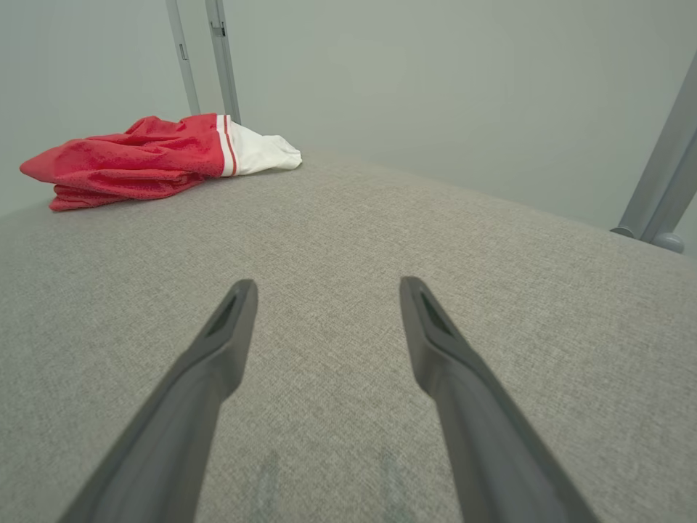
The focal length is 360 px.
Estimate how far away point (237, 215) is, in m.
0.326
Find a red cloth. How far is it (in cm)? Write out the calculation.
Position in the image: (141, 164)
Edges: (25, 174), (221, 148)
Size in pixels = sqrt((221 - 25)**2 + (174 - 148)**2) = 198 px
Physical size ~ 20.8 cm
Depth = focal length * physical size / size in pixels = 360 * 20.8 / 198 = 37.8 cm
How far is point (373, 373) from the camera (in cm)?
17.9
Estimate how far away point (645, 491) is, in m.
0.127
